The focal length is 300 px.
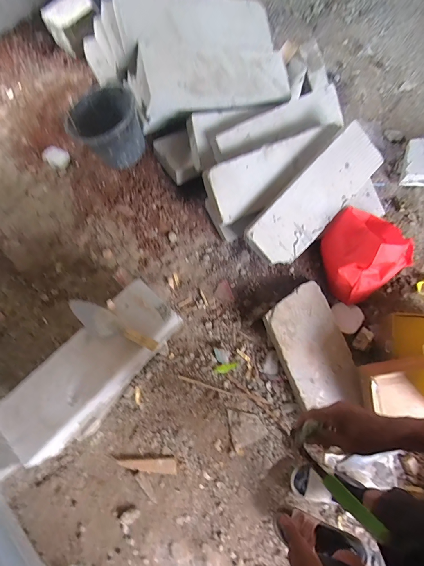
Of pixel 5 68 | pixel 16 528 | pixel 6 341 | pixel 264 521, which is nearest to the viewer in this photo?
pixel 16 528

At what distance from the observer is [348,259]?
106.3cm

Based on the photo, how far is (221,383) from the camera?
3.669ft

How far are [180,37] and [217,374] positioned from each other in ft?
3.985

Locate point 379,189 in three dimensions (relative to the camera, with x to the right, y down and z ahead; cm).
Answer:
(77.9, -43.3, 140.1)

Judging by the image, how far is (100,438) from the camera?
105.2 centimetres

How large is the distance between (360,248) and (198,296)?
0.625 meters

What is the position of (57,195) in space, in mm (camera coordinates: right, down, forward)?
(-679, -383, 1314)

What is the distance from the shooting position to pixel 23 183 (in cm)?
135.4

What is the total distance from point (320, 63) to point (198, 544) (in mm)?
2002

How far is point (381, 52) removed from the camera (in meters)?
1.633

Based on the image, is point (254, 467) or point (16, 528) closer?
point (16, 528)

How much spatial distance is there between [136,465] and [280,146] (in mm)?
1224

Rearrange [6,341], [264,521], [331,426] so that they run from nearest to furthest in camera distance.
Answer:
[331,426]
[264,521]
[6,341]

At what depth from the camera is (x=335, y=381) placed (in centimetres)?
106.6

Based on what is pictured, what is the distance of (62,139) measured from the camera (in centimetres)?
140.1

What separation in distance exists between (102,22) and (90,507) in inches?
67.19

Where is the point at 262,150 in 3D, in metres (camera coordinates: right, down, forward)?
(0.178, -0.467, 1.060)

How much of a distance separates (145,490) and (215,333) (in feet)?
1.897

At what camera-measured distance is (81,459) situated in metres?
1.024

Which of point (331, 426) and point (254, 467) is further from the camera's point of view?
point (254, 467)

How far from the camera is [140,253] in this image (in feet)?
4.155

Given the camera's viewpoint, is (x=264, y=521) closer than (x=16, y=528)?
No
